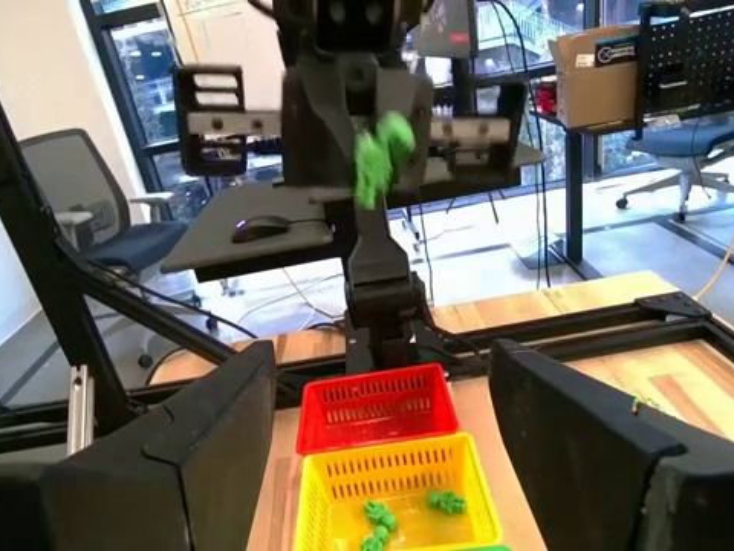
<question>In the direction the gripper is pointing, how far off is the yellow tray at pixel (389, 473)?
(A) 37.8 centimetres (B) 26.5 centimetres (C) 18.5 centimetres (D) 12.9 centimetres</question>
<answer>B</answer>
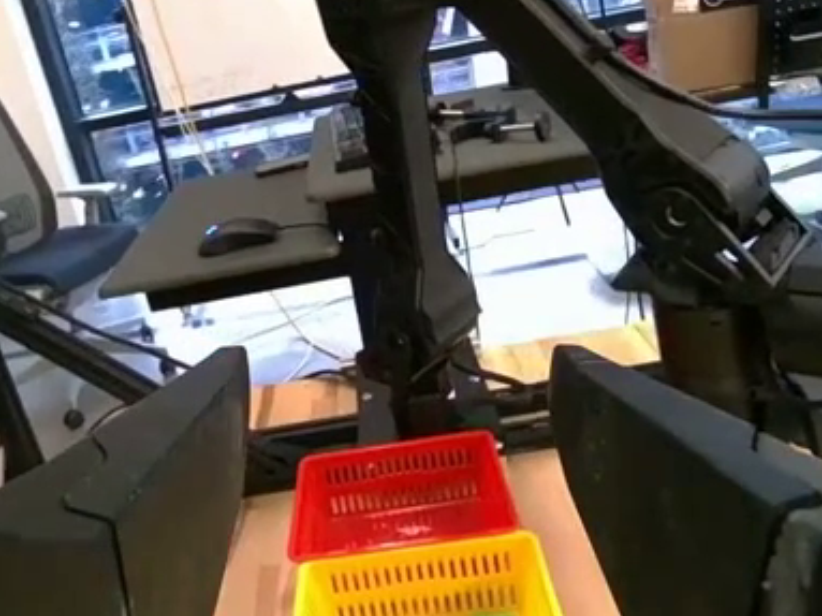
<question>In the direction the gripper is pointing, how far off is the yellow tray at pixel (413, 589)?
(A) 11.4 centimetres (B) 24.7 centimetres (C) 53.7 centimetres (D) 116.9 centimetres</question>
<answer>B</answer>
